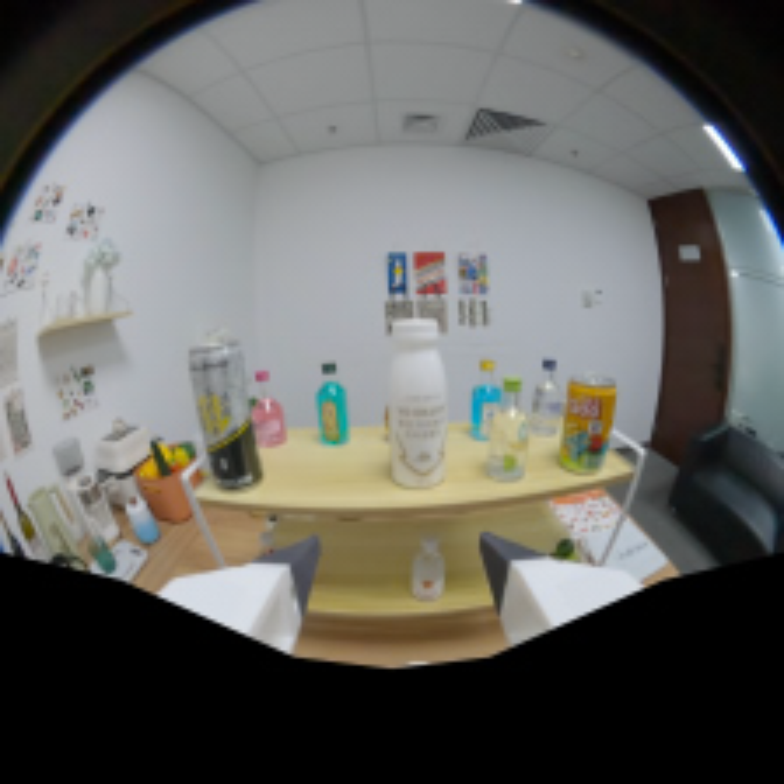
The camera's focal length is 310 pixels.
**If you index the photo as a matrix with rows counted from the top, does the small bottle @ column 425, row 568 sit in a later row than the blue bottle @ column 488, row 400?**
yes

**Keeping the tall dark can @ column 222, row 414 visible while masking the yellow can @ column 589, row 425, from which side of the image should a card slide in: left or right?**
right

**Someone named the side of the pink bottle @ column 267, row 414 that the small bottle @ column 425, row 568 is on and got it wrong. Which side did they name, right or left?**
left

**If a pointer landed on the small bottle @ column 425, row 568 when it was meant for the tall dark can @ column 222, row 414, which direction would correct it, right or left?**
left

